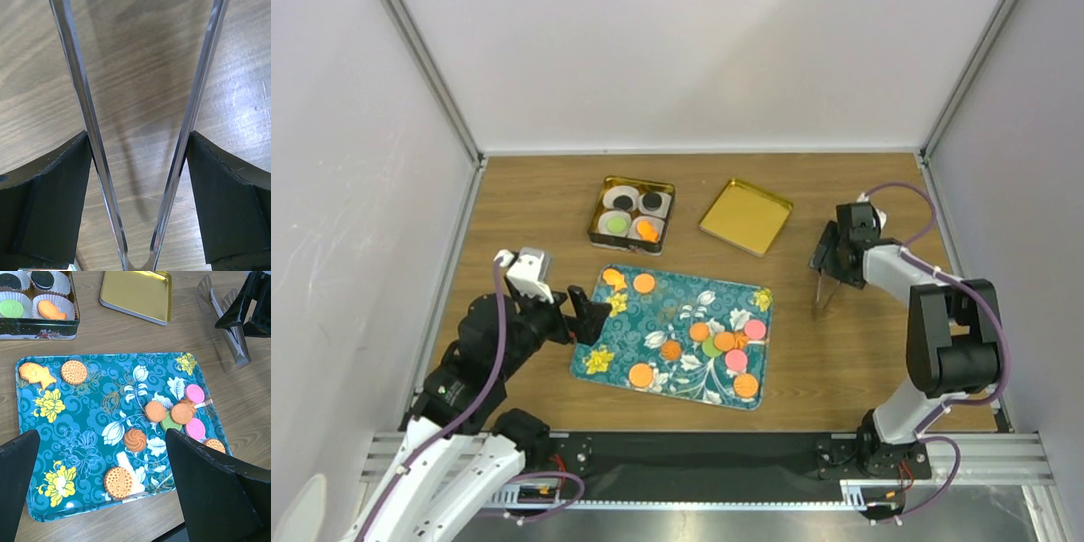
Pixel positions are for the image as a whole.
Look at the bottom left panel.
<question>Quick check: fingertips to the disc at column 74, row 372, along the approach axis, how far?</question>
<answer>Approximately 225mm</answer>
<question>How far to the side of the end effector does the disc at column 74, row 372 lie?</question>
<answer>Left 51mm</answer>
